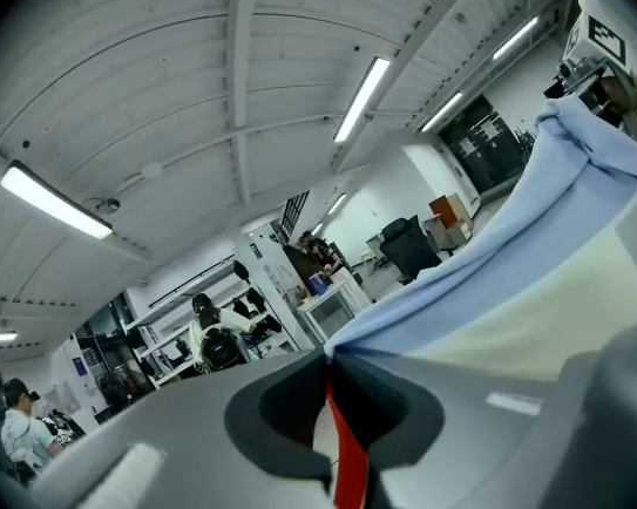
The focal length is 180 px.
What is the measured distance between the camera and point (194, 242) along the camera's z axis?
268.1 cm

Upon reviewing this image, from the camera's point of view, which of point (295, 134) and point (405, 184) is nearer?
point (295, 134)

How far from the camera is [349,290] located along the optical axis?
2864 millimetres

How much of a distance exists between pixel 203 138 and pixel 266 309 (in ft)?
7.020

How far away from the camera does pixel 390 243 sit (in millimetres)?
1859

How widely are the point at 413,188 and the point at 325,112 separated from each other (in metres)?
2.662

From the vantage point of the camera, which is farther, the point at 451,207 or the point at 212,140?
the point at 451,207

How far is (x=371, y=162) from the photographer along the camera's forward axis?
4.234m

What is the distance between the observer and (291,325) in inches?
108.65

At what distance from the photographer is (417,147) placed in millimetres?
3621

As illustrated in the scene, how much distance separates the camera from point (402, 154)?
345.1cm

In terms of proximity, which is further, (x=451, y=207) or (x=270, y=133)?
(x=451, y=207)

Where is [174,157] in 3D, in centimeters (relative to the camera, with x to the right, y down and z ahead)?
(-151.1, -101.9, 144.2)

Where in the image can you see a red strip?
[350, 468]

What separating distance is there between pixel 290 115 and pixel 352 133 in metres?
1.386

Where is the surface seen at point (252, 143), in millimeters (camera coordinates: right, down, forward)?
(-840, -1411, 1994)

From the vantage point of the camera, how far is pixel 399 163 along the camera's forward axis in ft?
11.931

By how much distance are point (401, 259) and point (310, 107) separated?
7.181 feet
